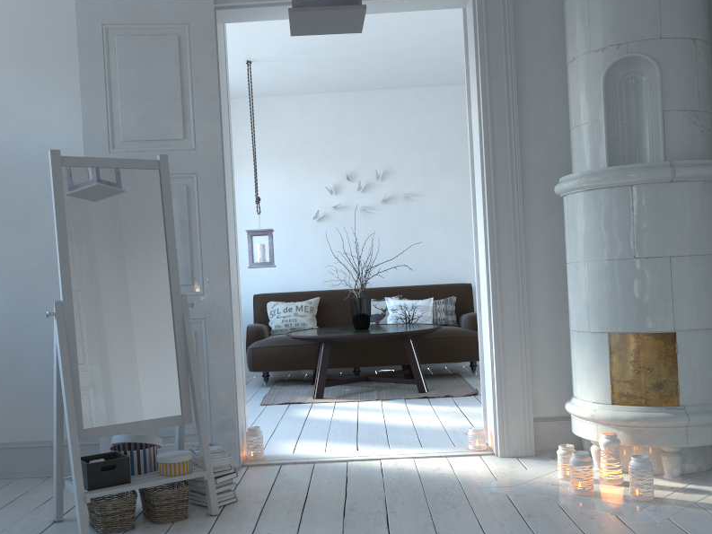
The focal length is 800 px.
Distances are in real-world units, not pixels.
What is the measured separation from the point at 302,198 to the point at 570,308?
463cm

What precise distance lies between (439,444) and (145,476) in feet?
5.76

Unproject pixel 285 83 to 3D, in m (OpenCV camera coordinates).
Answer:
(-0.67, -1.74, 7.56)

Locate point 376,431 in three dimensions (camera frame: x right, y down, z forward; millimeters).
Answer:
(124, 993, 4787)

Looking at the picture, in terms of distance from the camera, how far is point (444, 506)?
315cm

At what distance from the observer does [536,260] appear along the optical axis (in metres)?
4.02

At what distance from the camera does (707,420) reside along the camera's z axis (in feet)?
11.0

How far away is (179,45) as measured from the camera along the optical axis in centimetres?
393

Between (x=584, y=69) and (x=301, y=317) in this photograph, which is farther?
(x=301, y=317)

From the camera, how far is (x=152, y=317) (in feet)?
10.7

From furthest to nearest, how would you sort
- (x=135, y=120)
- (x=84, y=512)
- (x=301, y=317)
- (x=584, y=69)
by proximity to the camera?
1. (x=301, y=317)
2. (x=135, y=120)
3. (x=584, y=69)
4. (x=84, y=512)

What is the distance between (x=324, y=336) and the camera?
6120 mm

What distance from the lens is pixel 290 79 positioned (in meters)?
7.43

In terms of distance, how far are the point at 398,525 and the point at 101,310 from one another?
1.42 metres

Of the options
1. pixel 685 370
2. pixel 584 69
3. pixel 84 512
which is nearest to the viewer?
pixel 84 512

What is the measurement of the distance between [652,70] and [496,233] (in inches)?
39.8

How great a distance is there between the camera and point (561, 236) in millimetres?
4020

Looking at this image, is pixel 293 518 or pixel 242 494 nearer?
pixel 293 518

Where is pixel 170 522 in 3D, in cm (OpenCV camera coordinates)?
(-73, 101, 309)

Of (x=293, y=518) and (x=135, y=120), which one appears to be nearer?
(x=293, y=518)

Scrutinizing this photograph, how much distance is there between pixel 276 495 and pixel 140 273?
112cm

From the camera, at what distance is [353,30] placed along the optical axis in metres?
2.55

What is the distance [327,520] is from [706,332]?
5.80 ft
